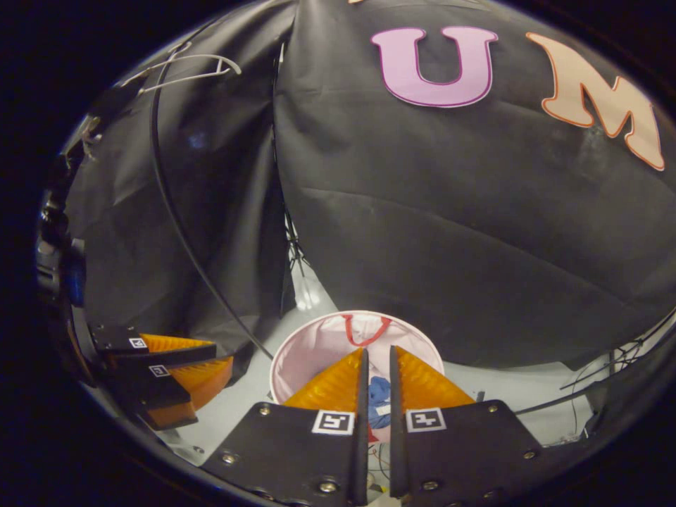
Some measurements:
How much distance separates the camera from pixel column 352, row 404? around 7.4 cm
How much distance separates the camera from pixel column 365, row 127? around 44.7 cm
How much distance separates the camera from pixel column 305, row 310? around 97.6 cm
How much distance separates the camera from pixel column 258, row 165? around 59.4 cm
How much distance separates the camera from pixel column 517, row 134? around 25.7 cm
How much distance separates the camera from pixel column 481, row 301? around 49.2 cm
